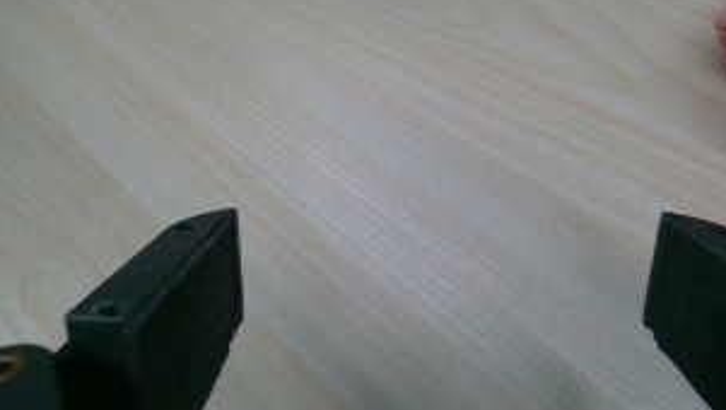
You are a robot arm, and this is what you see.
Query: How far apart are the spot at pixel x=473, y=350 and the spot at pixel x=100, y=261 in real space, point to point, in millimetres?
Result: 106
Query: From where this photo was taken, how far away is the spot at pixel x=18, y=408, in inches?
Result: 2.1
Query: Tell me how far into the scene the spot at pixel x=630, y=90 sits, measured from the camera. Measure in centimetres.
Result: 16.5
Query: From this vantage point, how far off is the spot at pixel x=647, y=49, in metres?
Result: 0.174
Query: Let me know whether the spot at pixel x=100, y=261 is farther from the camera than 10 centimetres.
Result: Yes.
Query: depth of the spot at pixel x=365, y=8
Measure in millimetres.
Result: 200
